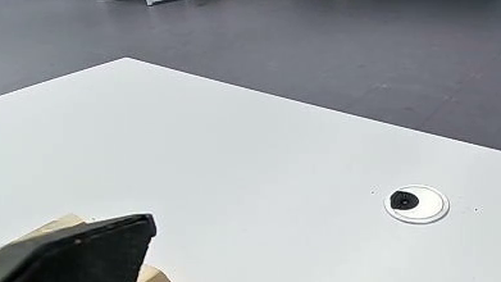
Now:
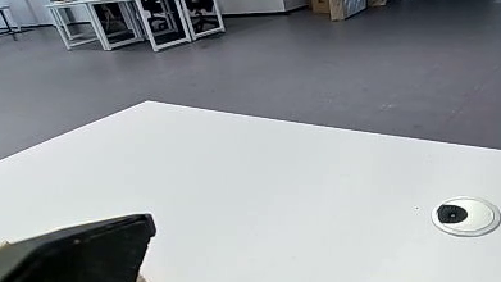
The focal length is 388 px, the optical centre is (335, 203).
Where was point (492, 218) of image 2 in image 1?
[441, 208]
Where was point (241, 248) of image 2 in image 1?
[196, 216]
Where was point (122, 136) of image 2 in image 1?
[95, 92]
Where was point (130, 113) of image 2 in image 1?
[105, 70]
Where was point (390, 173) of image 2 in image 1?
[354, 155]
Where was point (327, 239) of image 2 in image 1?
[281, 214]
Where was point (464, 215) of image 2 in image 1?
[415, 203]
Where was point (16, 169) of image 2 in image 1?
out of view
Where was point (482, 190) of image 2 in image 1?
[438, 179]
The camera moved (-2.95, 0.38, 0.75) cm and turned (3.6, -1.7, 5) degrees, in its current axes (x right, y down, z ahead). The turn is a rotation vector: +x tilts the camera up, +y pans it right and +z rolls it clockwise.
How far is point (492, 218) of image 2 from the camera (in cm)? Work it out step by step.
Same point in image 1: (441, 208)
Lens distortion: small
Corrected for the turn = (441, 208) rotated by (-3.6, 1.7, -5) degrees = (455, 223)
Parallax in x = 455 - 492 = -37 px
Pixels from centre = 455 - 335 = 120 px
Depth = (focal length · move right - pixels from centre · move ahead) / parallax = (388 · (-2.95) - 120 · 0.75) / (-37) = (-1144.6 - 90) / (-37) = -1234.6 / (-37) = 33.4 cm
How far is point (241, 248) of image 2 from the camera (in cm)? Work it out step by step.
Same point in image 1: (196, 216)
Lens distortion: small
Corrected for the turn = (196, 216) rotated by (-3.6, 1.7, -5) degrees = (211, 252)
Parallax in x = 211 - 241 = -30 px
Pixels from centre = 211 - 335 = -124 px
Depth = (focal length · move right - pixels from centre · move ahead) / parallax = (388 · (-2.95) - (-124) · 0.75) / (-30) = (-1144.6 - (-93)) / (-30) = -1051.6 / (-30) = 35.1 cm
